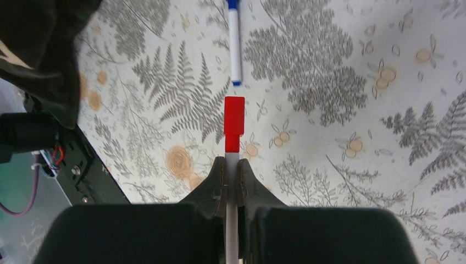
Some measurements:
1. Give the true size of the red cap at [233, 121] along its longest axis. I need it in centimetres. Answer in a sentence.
My estimate is 3.3 cm.
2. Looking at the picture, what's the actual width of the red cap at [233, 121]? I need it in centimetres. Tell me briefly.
Best guess: 1.1 cm.
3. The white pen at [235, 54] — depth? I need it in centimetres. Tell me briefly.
Looks like 23.2 cm.
